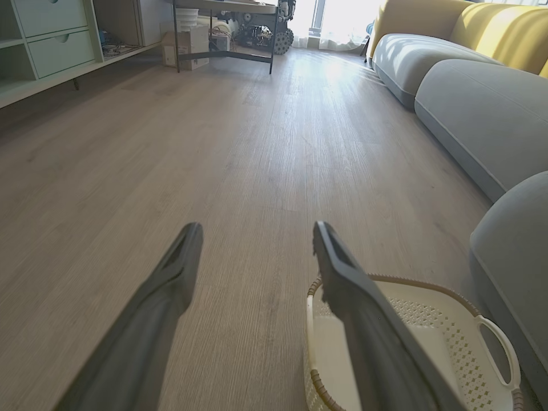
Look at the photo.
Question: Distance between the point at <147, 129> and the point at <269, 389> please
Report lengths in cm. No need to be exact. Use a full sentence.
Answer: The point at <269, 389> lies at a distance from the point at <147, 129> of about 116 centimetres.

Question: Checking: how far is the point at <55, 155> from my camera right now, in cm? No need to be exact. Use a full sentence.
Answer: The estimated depth of the point at <55, 155> from the camera is 100 centimetres.

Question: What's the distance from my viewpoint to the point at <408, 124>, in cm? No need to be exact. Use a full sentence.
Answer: Along the camera's viewing axis, the point at <408, 124> is 160 centimetres out.

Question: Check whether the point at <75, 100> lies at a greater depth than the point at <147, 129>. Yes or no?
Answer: yes

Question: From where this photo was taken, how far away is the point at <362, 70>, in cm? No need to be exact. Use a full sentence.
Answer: The distance between the camera and the point at <362, 70> comes out to 266 centimetres.

